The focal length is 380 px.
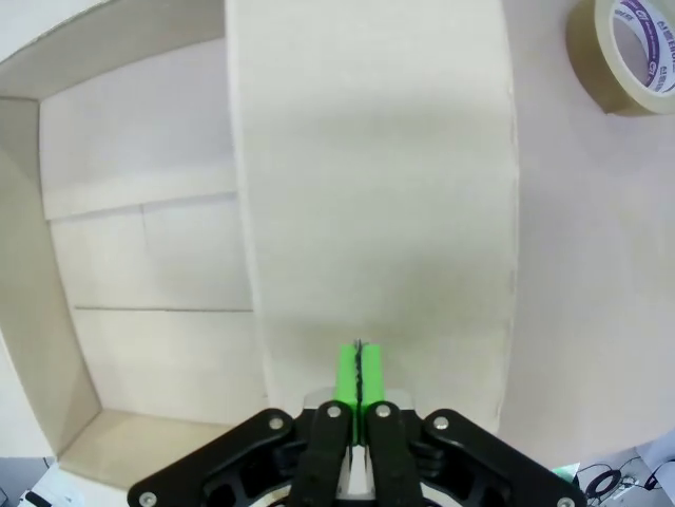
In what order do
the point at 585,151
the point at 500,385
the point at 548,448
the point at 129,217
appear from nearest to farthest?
the point at 500,385, the point at 585,151, the point at 129,217, the point at 548,448

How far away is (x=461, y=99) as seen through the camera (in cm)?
15.3

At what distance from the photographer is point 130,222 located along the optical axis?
11.46 inches

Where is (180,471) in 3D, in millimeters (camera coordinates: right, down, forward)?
(-37, 50, 75)

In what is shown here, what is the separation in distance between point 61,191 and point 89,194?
3.8cm

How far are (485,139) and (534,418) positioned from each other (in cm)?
28.9

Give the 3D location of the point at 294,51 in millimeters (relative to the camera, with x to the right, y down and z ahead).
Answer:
(-20, -98, 155)

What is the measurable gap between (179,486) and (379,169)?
14.5 cm

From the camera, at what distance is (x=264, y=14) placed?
0.496 ft

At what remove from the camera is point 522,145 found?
0.251 m

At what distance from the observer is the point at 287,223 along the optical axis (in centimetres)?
17.8

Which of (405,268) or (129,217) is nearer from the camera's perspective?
(405,268)

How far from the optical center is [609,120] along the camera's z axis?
23.7 cm

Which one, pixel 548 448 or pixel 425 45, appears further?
pixel 548 448

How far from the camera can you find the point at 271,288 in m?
0.188

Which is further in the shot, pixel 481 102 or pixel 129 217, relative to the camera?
pixel 129 217

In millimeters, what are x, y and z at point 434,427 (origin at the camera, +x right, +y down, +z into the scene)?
(26, 44, 92)

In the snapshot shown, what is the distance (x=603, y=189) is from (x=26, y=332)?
52.2cm

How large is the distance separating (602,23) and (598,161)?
0.113 meters

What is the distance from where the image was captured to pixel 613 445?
1.040ft

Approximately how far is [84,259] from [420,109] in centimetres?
32.3

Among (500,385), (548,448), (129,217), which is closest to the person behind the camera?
(500,385)

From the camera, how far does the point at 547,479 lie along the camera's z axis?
0.220 ft
